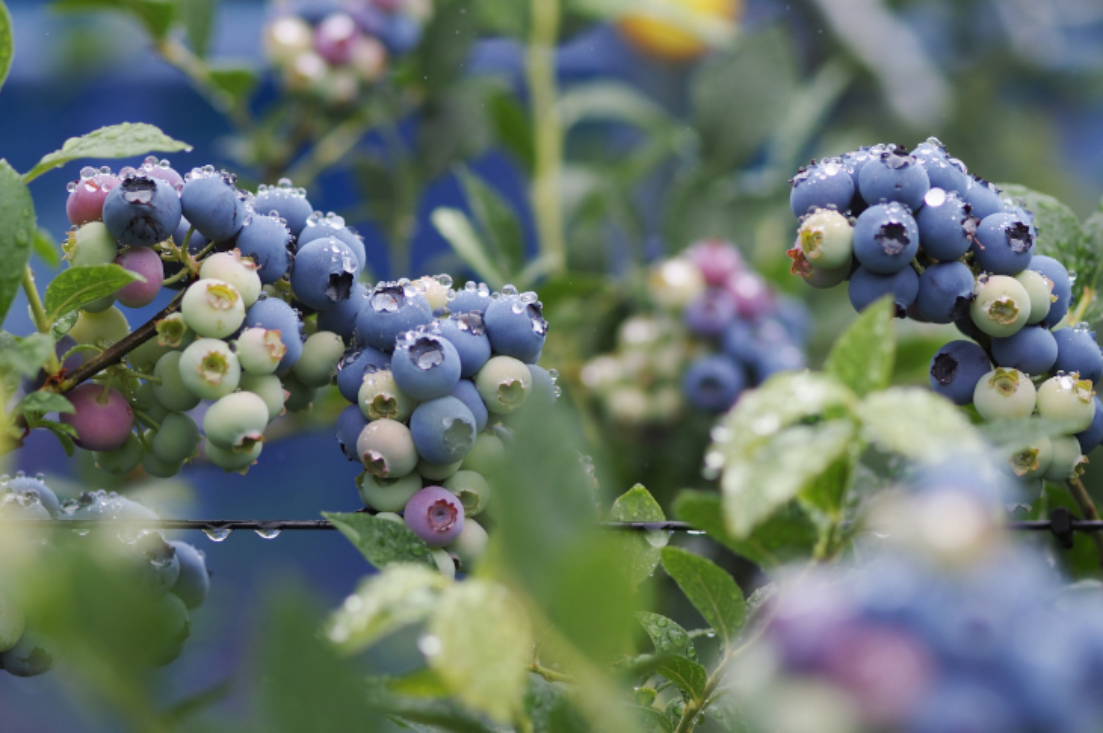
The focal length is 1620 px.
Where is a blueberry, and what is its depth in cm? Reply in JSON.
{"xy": [141, 212], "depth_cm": 32.3}
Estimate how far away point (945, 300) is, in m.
0.335
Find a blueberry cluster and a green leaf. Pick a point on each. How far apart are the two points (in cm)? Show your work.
Blueberry cluster: pixel (438, 399), depth ~ 32.6 cm
Green leaf: pixel (109, 145), depth ~ 33.0 cm
Gap across the image ~ 8.5 cm
Depth gap = 33.0 - 32.6 = 0.4 cm
Total distance = sqrt(gap across the image**2 + depth gap**2) = sqrt(8.5**2 + 0.4**2) = 8.5 cm
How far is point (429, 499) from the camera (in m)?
0.324
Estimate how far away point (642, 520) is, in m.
0.321
